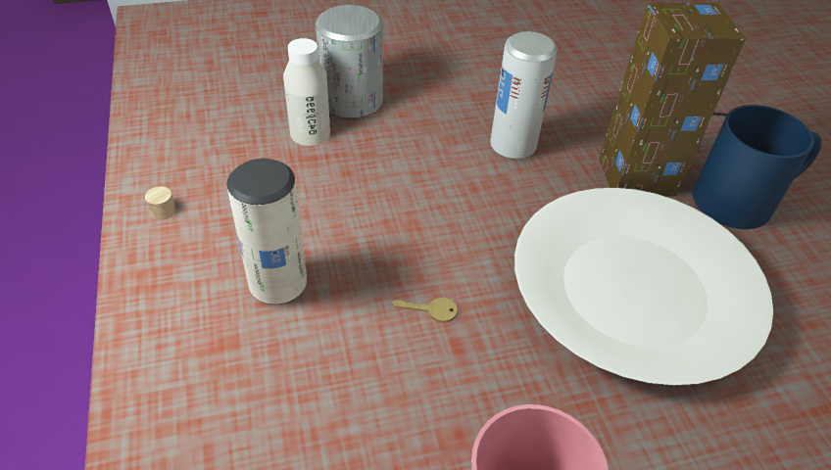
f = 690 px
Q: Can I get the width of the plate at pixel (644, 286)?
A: About 9.1 inches.
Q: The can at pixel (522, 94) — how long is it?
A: About 5.4 inches.
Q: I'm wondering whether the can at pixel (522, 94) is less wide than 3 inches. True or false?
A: True.
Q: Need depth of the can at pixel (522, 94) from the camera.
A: About 27.8 inches.
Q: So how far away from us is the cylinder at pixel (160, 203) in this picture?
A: About 26.5 inches.
